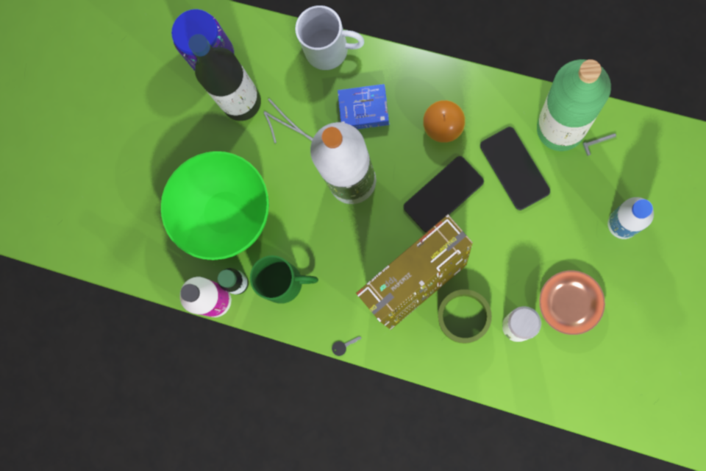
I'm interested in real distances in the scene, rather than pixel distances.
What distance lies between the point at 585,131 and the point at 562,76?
168mm

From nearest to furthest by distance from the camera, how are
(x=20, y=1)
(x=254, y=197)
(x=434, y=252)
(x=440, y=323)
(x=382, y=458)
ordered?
(x=434, y=252), (x=440, y=323), (x=254, y=197), (x=20, y=1), (x=382, y=458)

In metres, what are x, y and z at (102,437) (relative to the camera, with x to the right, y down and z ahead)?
(-0.687, 0.554, 2.362)

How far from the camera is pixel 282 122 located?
5.306 ft

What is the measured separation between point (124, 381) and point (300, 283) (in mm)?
1040

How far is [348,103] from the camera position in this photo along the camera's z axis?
158.3cm

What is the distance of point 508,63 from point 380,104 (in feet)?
3.102

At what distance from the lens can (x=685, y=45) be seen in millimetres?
2365

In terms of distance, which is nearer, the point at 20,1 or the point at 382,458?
the point at 20,1

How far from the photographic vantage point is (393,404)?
229.8 cm

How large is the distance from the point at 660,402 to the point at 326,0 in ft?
4.995

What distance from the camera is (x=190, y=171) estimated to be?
1571 millimetres

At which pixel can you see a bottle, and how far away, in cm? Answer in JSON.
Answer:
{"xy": [573, 104], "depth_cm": 132.1}

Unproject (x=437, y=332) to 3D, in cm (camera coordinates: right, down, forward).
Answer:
(15.0, 17.2, 153.4)

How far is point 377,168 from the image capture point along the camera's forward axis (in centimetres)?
159.0

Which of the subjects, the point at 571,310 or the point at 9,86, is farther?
the point at 9,86

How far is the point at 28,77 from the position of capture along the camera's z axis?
1.686 meters

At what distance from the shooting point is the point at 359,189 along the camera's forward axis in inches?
58.38
